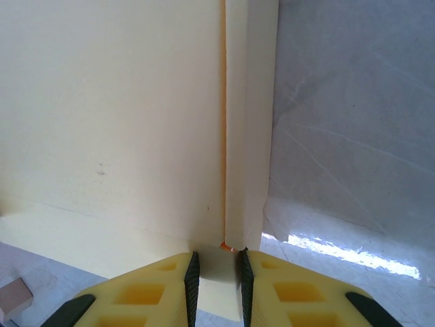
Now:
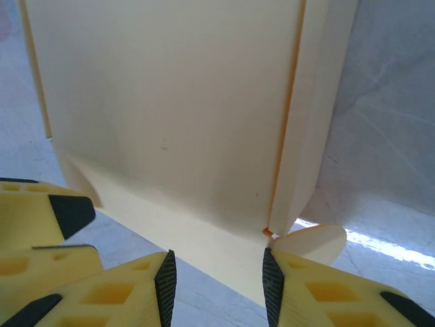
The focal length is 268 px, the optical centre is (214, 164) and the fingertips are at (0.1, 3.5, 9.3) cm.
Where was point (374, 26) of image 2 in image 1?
[284, 49]
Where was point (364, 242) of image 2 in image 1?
[305, 253]
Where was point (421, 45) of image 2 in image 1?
[324, 66]
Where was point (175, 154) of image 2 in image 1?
[112, 177]
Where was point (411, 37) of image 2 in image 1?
[315, 58]
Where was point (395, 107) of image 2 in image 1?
[312, 123]
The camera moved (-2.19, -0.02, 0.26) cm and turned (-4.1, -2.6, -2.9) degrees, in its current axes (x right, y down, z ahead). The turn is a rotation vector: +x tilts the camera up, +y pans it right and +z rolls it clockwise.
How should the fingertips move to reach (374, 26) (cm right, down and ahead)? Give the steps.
Same point in image 1: (284, 49)
Lens distortion: small
Without the rotation = (284, 49) rotated by (4.1, 2.6, 2.9) degrees = (306, 28)
Disparity in x = 306 - 374 = -68 px
Pixels from centre = 306 - 214 = 92 px
Depth = (focal length * move right - pixels from centre * move ahead) / disparity = (268 * (-2.19) - 92 * 0.26) / (-68) = (-586.92 - 23.92) / (-68) = -610.84 / (-68) = 9.0 cm
Right of the camera = (x - centre x) * depth / focal length = (374 - 214) * 9.0 / 268 = 5.4 cm
Down from the camera = (y - centre y) * depth / focal length = (26 - 164) * 9.0 / 268 = -4.6 cm
Offset = (right, down, depth) - fingertips = (5.4, -4.6, 9.0) - (0.1, 3.5, 9.3) = (5.3, -8.1, -0.3) cm
Between the fingers? no
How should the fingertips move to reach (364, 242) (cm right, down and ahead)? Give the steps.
Same point in image 1: (305, 253)
Lens distortion: small
Without the rotation = (305, 253) rotated by (4.1, 2.6, 2.9) degrees = (312, 238)
Disparity in x = 312 - 364 = -52 px
Pixels from centre = 312 - 214 = 98 px
Depth = (focal length * move right - pixels from centre * move ahead) / disparity = (268 * (-2.19) - 98 * 0.26) / (-52) = (-586.92 - 25.48) / (-52) = -612.4 / (-52) = 11.8 cm
Right of the camera = (x - centre x) * depth / focal length = (364 - 214) * 11.8 / 268 = 6.6 cm
Down from the camera = (y - centre y) * depth / focal length = (242 - 164) * 11.8 / 268 = 3.4 cm
Offset = (right, down, depth) - fingertips = (6.6, 3.4, 11.8) - (0.1, 3.5, 9.3) = (6.5, -0.1, 2.5) cm
Between the fingers? no
